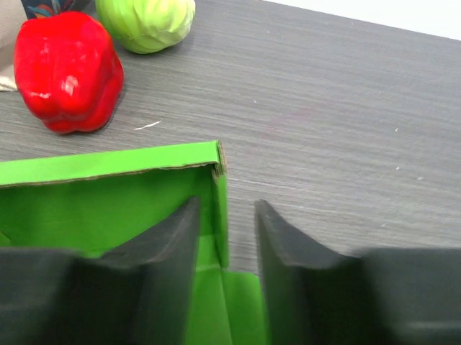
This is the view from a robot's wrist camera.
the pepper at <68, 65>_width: 8 cm
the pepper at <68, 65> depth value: 20 cm
